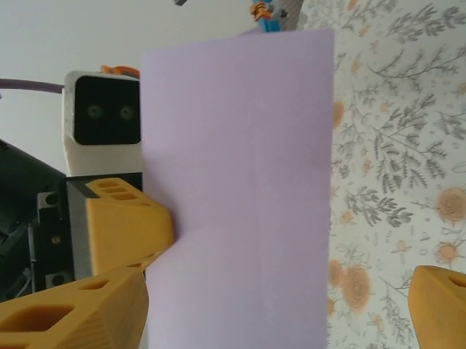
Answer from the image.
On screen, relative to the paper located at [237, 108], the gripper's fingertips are lower.
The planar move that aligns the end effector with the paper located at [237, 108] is 1.6 centimeters to the left and 2.9 centimeters up.
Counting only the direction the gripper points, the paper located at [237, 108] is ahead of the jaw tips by 6.2 centimeters.
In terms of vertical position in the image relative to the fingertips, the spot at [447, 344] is further down.
